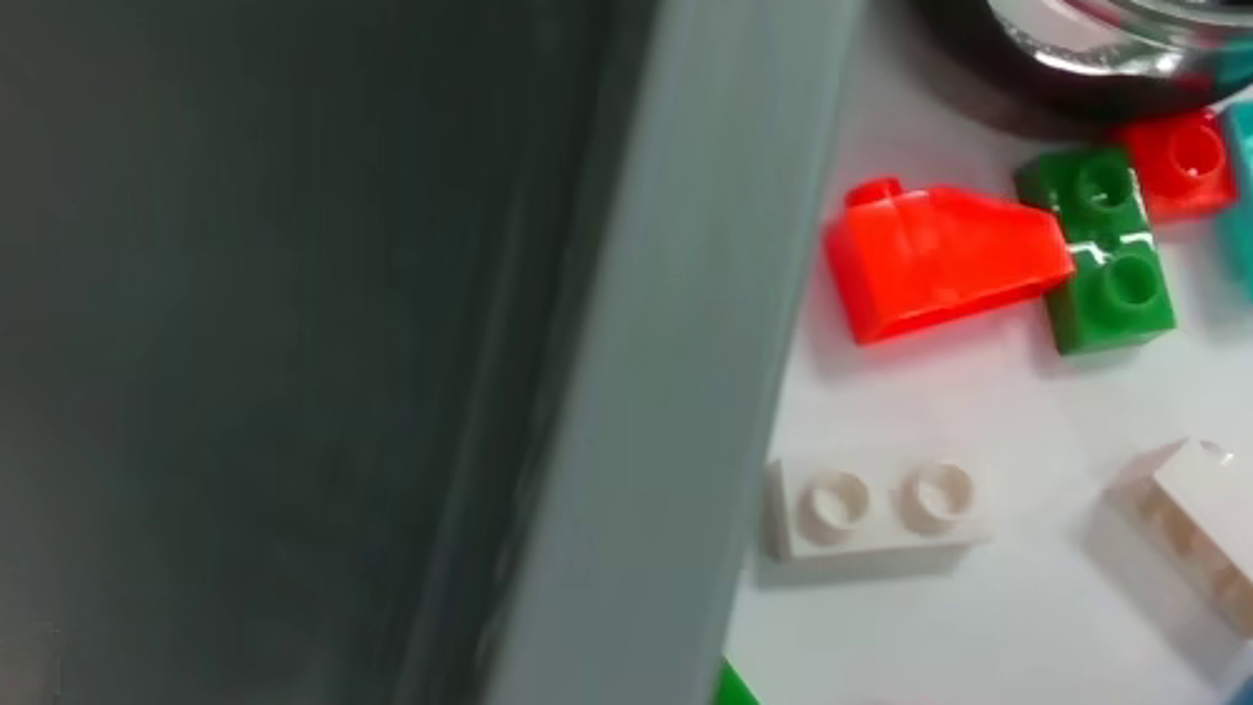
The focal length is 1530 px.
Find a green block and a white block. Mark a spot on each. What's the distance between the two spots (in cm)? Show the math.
Green block: pixel (1113, 304), depth ~ 24.0 cm
White block: pixel (839, 500), depth ~ 23.1 cm
Difference in the image plane ~ 5.3 cm
Depth difference = 24.0 - 23.1 = 0.9 cm
Total distance = sqrt(difference in the image plane**2 + depth difference**2) = sqrt(5.3**2 + 0.9**2) = 5.4 cm
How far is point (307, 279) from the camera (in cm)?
23.4
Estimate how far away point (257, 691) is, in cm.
22.2
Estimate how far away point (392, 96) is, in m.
0.24
